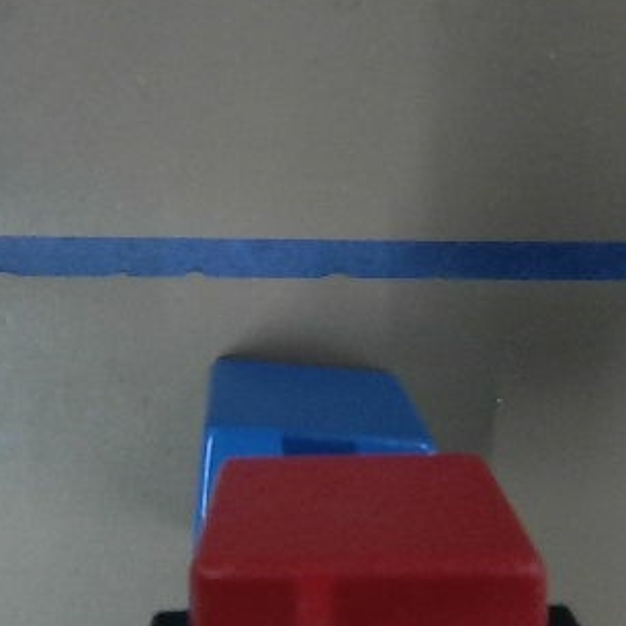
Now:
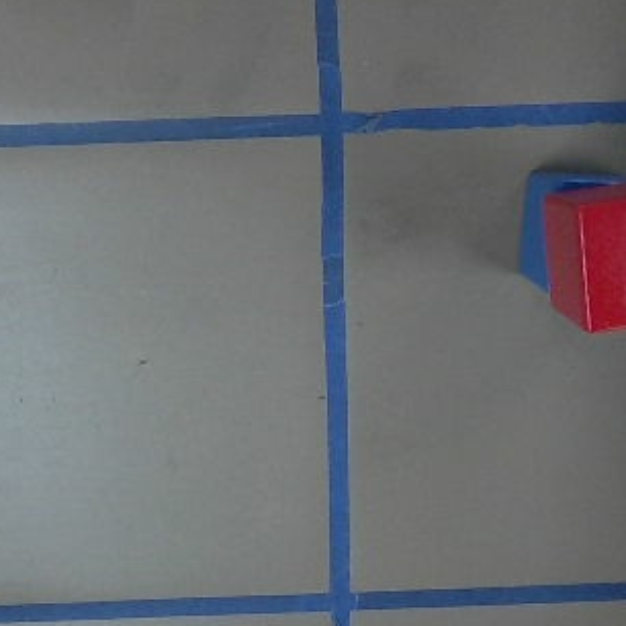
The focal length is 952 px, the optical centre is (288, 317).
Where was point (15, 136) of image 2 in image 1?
out of view
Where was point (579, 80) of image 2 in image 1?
[307, 199]
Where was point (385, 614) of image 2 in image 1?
out of view
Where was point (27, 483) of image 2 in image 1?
out of view
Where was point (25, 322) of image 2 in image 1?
out of view
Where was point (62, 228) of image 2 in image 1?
out of view
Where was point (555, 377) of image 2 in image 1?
out of view
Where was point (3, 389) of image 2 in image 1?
out of view
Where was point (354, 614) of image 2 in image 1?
out of view
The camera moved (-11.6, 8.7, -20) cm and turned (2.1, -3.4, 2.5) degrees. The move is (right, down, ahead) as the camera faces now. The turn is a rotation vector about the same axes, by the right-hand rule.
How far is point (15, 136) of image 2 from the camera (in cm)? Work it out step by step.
Match in image 1: out of view, so can't triangulate
Depth by eye ≈ 43.6 cm
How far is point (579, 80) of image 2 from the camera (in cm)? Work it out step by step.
Match in image 1: (307, 199)
Lens distortion: small
Corrected for the turn = (307, 199) rotated by (-2.1, 3.4, -2.5) degrees = (359, 232)
Shift in x = 359 - 579 = -220 px
Pixels from centre = 359 - 288 = 71 px
Depth = (focal length · move right - pixels from centre · move ahead) / shift = (952 · (-11.6) - 71 · (-20)) / (-220) = (-11043.2 - (-1420)) / (-220) = -9623.2 / (-220) = 43.7 cm
